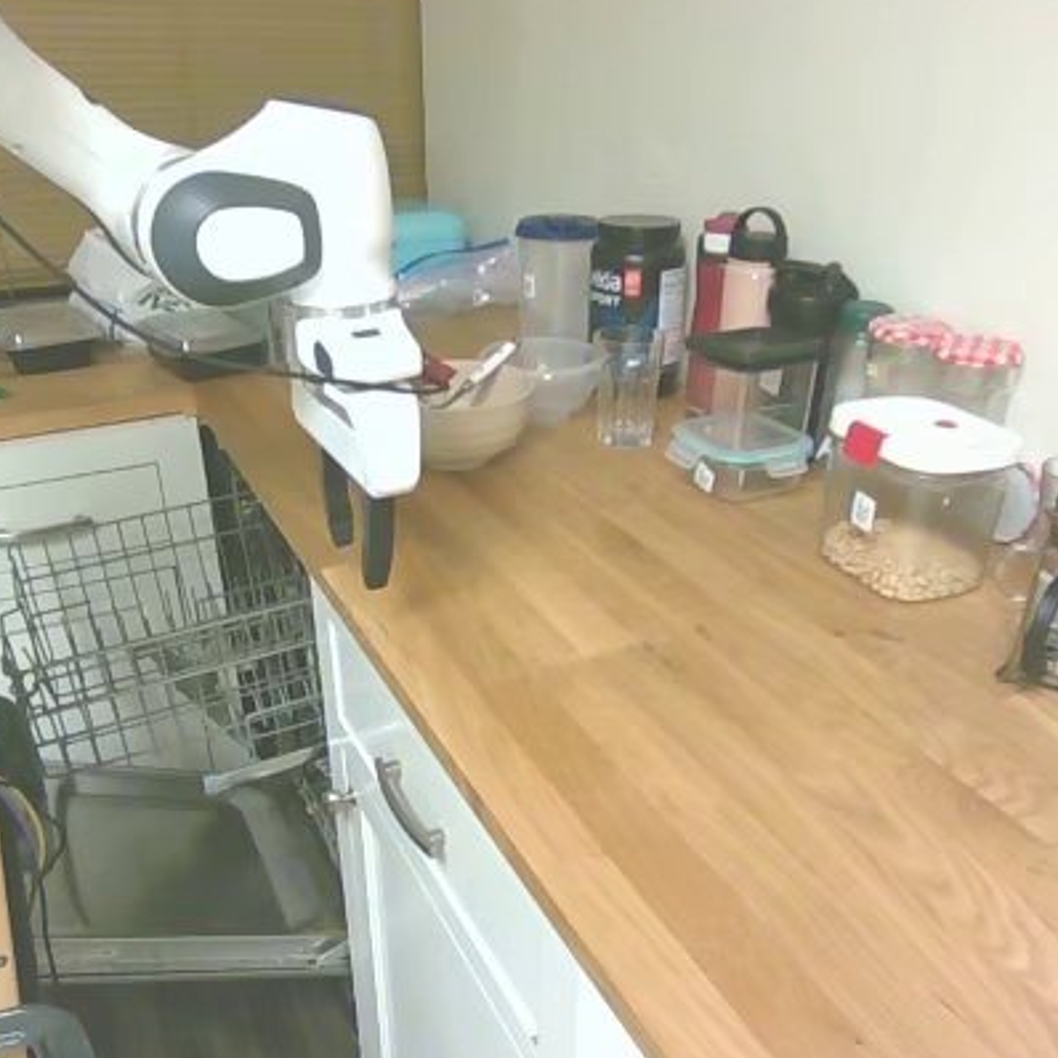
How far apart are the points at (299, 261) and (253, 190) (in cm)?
5.2
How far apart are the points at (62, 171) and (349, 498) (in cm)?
32.1
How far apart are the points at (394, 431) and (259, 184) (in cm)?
18.0
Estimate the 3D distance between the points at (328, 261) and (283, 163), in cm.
6.8
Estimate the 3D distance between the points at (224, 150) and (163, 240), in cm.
7.4
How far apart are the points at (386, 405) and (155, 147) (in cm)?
24.5
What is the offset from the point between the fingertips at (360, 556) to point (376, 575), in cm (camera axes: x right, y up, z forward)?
1.9, -1.7, -4.1
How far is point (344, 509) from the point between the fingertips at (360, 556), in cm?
4.9
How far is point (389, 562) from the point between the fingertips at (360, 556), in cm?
5.2
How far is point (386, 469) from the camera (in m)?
0.726
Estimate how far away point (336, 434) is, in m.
0.783
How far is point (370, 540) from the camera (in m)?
0.797
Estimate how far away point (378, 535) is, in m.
0.798
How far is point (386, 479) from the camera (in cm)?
72.9
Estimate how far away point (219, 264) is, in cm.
65.3
